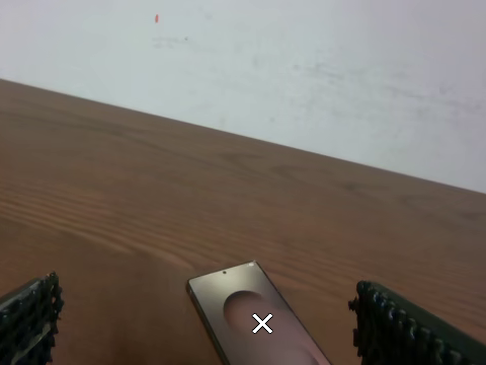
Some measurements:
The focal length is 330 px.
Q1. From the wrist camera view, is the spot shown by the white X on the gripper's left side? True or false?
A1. False

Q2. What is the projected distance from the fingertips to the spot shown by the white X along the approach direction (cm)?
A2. About 13.1 centimetres

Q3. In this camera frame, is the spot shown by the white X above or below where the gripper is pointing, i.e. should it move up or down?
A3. Down

